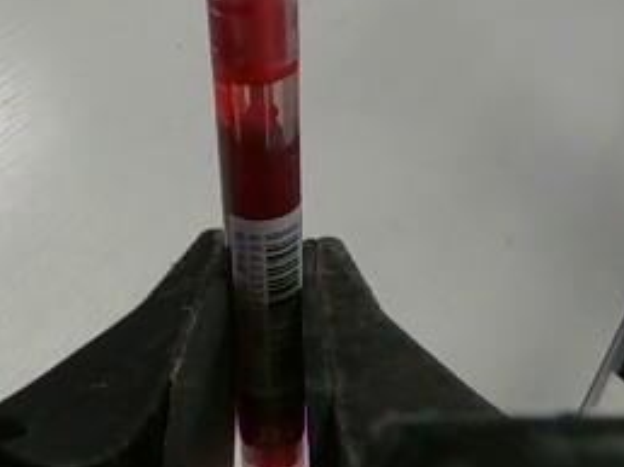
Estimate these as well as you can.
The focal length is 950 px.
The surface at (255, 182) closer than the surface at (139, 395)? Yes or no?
No.
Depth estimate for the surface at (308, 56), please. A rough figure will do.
About 52 centimeters.
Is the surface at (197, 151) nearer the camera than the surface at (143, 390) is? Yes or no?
No.
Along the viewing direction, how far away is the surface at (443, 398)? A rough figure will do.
About 8 centimeters.
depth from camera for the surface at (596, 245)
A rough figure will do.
About 57 centimeters.
